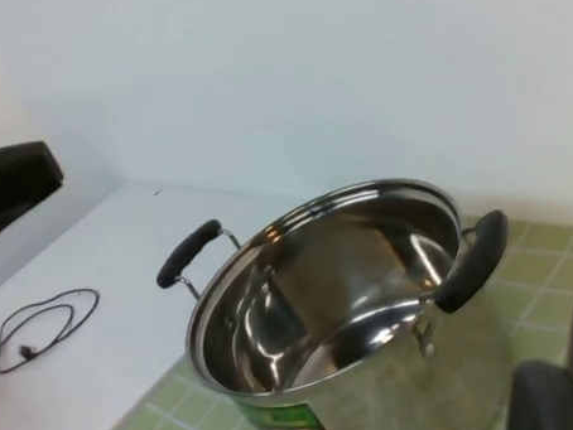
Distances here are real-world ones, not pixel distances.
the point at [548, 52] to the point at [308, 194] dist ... 43.7 centimetres
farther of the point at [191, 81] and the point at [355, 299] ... the point at [191, 81]
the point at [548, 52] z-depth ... 60.3 centimetres
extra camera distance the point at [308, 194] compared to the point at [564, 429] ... 89.7 centimetres
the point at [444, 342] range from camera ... 50.6 centimetres
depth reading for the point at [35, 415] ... 90.0 centimetres
